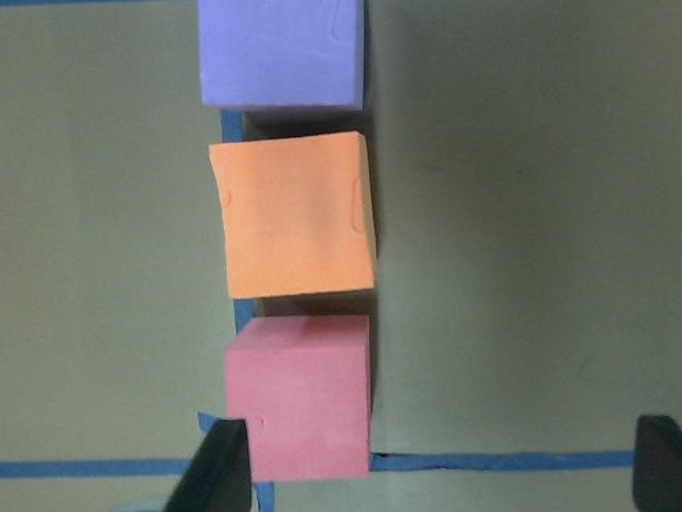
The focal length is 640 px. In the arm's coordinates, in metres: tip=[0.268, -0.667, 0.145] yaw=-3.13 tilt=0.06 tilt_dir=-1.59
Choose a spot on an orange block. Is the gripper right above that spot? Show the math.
Orange block: at (294, 195)
Going straight down, the gripper lands at: (425, 301)
Gap right in the image: about -0.053 m
Gap up in the image: about 0.055 m
Image right, in the arm's axes = (cos(yaw), sin(yaw)) = (cos(-3.13), sin(-3.13)) = (-1.000, -0.012)
Image up, in the arm's axes = (-sin(yaw), cos(yaw)) = (0.012, -1.000)
Move = gap right * image right + gap up * image up = -0.053 * (-1.000, -0.012) + 0.055 * (0.012, -1.000) = (0.054, -0.054) m
Goal = tip + move = (0.268, -0.667) + (0.054, -0.054) = (0.322, -0.721) m
Length of the move = sqrt(0.054^2 + (-0.054)^2) = 0.076 m
Lined up (within 0.02 m)? 0.076 >= 0.02, so no
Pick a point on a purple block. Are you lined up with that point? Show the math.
Purple block: at (279, 6)
Going straight down, the gripper lands at: (425, 301)
Gap right in the image: about -0.054 m
Gap up in the image: about 0.124 m
Image right, in the arm's axes = (cos(yaw), sin(yaw)) = (cos(-3.13), sin(-3.13)) = (-1.000, -0.012)
Image up, in the arm's axes = (-sin(yaw), cos(yaw)) = (0.012, -1.000)
Move = gap right * image right + gap up * image up = -0.054 * (-1.000, -0.012) + 0.124 * (0.012, -1.000) = (0.055, -0.123) m
Goal = tip + move = (0.268, -0.667) + (0.055, -0.123) = (0.323, -0.790) m
Length of the move = sqrt(0.055^2 + (-0.123)^2) = 0.135 m
Lined up (within 0.02 m)? 0.135 >= 0.02, so no
